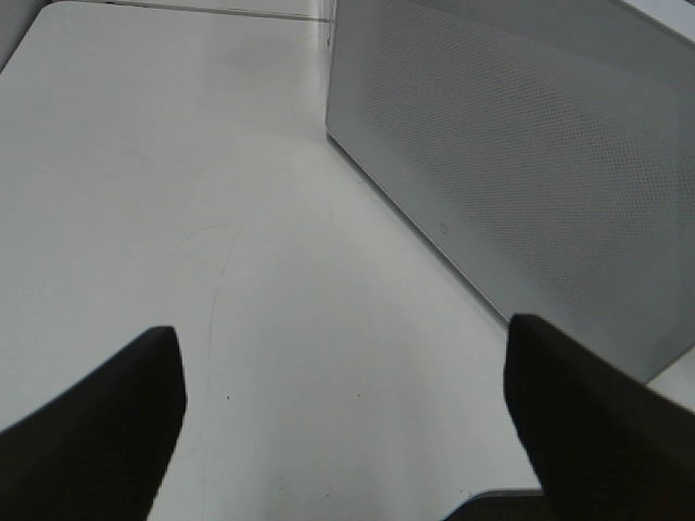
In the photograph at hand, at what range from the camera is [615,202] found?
283mm

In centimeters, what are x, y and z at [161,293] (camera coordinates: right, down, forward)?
(-14.1, 4.4, 41.2)

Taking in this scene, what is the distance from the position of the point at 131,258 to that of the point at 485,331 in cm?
28.4

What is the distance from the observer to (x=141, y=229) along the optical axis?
44.9cm

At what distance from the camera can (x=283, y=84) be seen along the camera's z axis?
59.4cm

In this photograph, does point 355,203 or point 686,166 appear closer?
point 686,166

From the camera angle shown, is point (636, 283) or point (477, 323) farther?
point (477, 323)

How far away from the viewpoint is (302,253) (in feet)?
1.465

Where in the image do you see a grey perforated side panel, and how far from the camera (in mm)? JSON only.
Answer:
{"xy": [521, 163], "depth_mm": 328}

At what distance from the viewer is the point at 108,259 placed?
42.7cm

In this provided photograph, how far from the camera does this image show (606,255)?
0.301 meters

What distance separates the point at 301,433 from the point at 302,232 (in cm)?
17.1

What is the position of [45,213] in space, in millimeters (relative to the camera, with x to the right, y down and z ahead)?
(-251, -20, 452)

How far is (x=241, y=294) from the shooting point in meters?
0.417

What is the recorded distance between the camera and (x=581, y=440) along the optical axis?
3.53 inches

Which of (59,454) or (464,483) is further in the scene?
(464,483)

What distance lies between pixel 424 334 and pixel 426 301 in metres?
0.030

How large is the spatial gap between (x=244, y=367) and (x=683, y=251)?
0.902 ft
